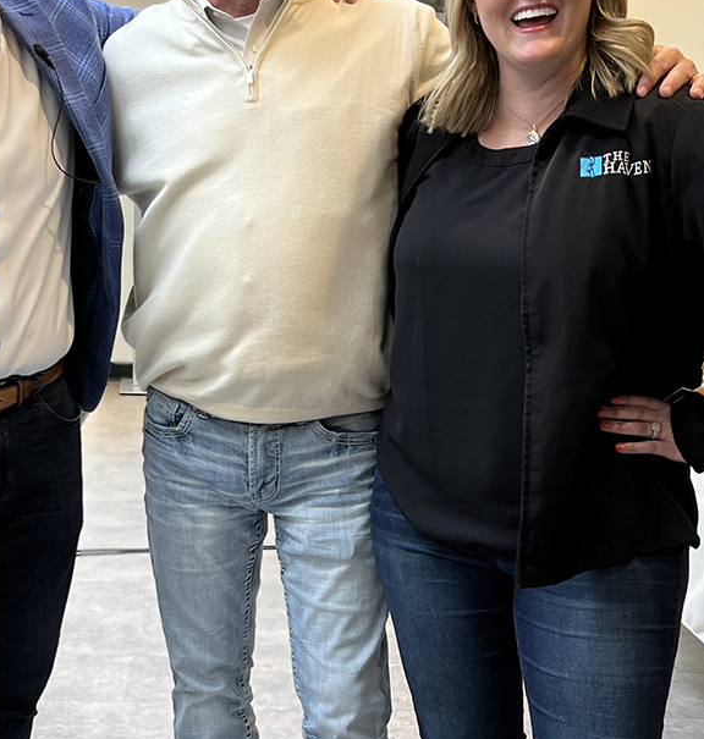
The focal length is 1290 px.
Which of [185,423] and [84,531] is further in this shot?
[84,531]

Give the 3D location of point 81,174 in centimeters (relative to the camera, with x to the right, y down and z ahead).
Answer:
(-40, -29, 190)

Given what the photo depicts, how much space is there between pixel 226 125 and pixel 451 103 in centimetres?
32

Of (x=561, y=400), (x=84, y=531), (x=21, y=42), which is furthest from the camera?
(x=84, y=531)

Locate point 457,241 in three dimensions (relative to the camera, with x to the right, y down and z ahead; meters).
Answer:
(0.13, -0.16, 1.63)

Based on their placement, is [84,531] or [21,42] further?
[84,531]

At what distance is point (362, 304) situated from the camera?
185cm

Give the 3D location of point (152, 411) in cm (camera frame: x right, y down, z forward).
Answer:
(-30, 6, 195)

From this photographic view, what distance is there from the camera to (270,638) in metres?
3.82

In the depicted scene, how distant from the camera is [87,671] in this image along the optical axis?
11.3 feet

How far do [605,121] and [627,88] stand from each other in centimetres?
7

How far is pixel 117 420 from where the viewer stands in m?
6.70

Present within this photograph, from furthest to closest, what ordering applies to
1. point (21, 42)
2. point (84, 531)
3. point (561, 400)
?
point (84, 531)
point (21, 42)
point (561, 400)

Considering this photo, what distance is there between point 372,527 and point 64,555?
48cm

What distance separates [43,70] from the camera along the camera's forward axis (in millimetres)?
1850

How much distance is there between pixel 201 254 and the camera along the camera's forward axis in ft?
5.95

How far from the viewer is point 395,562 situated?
1.77 metres

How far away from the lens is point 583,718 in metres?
1.64

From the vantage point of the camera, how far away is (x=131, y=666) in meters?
3.51

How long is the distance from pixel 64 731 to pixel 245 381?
5.29 feet

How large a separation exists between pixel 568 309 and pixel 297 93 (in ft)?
1.71

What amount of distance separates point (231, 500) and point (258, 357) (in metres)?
0.24
